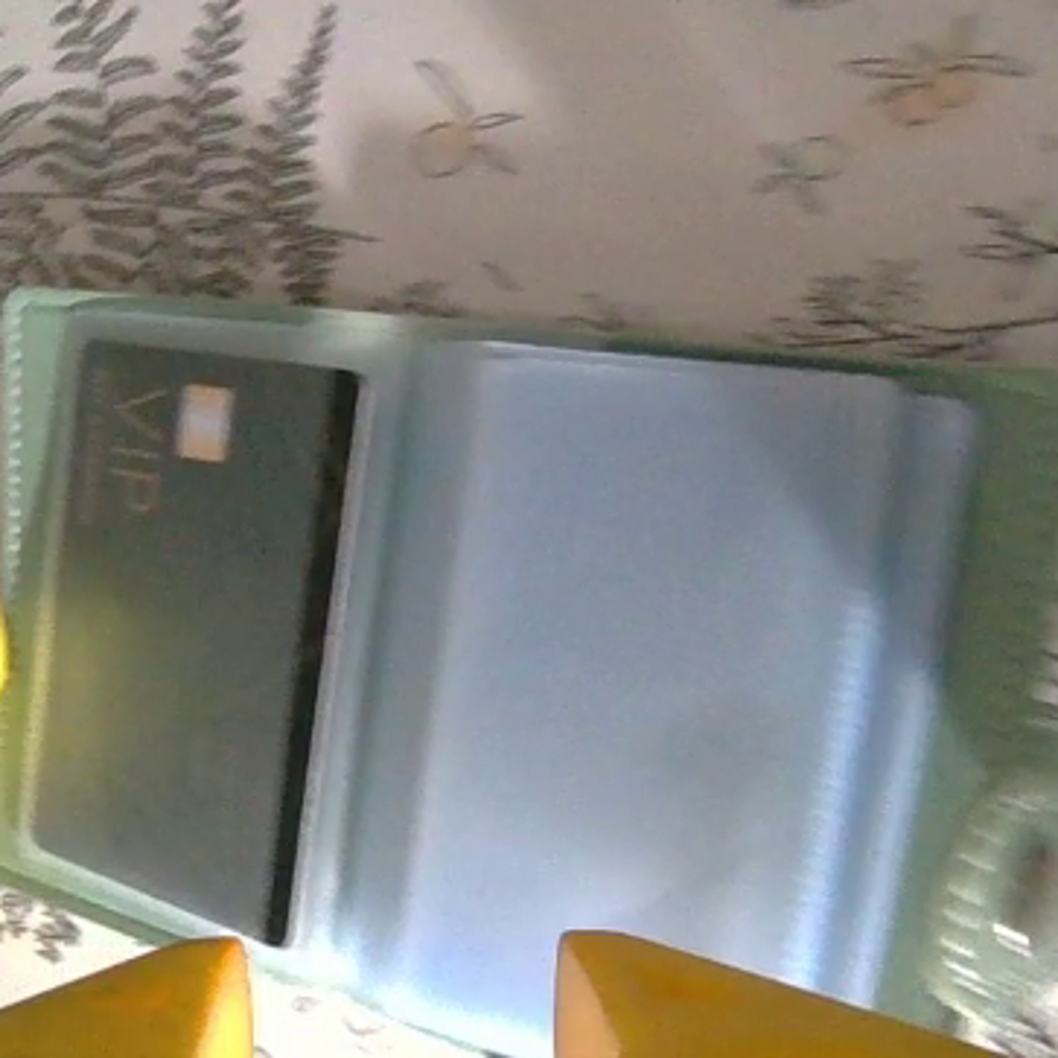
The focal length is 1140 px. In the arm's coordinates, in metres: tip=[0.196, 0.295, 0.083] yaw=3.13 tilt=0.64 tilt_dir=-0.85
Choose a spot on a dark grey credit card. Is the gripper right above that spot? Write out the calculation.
Dark grey credit card: pixel (179, 636)
Where the gripper would land: (607, 842)
Offset right in the picture ≈ -0.065 m
Offset up in the picture ≈ 0.027 m
Picture right, in the arm's axes = (cos(yaw), sin(yaw)) = (cos(3.13), sin(3.13)) = (-1.000, 0.012)
Picture up, in the arm's axes = (-sin(yaw), cos(yaw)) = (-0.012, -1.000)
Move = offset right * picture right + offset up * picture up = -0.065 * (-1.000, 0.012) + 0.027 * (-0.012, -1.000) = (0.065, -0.028) m
New position = tip + move = (0.196, 0.295) + (0.065, -0.028) = (0.261, 0.267) m
Distance to move = sqrt(0.065^2 + (-0.028)^2) = 0.071 m
Lined up (within 0.02 m)? 0.071 >= 0.02, so no
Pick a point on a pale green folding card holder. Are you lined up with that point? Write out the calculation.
Pale green folding card holder: pixel (703, 651)
Where the gripper would land: (607, 842)
Offset right in the picture ≈ 0.014 m
Offset up in the picture ≈ 0.025 m
Picture right, in the arm's axes = (cos(yaw), sin(yaw)) = (cos(3.13), sin(3.13)) = (-1.000, 0.012)
Picture up, in the arm's axes = (-sin(yaw), cos(yaw)) = (-0.012, -1.000)
Move = offset right * picture right + offset up * picture up = 0.014 * (-1.000, 0.012) + 0.025 * (-0.012, -1.000) = (-0.014, -0.025) m
New position = tip + move = (0.196, 0.295) + (-0.014, -0.025) = (0.182, 0.270) m
Distance to move = sqrt((-0.014)^2 + (-0.025)^2) = 0.029 m
Lined up (within 0.02 m)? 0.029 >= 0.02, so no
